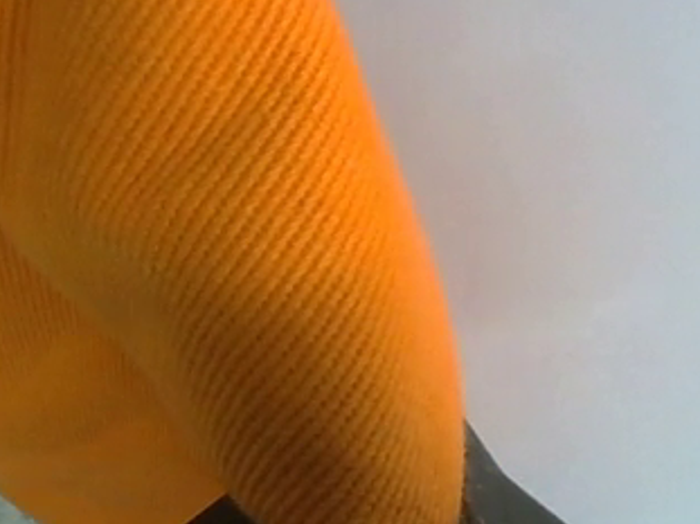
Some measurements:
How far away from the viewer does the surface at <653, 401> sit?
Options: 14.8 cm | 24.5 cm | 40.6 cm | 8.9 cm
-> 24.5 cm
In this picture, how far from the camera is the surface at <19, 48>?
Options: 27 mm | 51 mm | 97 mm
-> 97 mm
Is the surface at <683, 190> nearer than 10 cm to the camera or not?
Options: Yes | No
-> No
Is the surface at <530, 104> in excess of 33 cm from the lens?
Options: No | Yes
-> No
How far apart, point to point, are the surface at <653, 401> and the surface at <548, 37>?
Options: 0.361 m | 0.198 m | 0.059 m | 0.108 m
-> 0.108 m
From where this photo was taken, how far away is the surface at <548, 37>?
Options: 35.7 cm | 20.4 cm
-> 20.4 cm
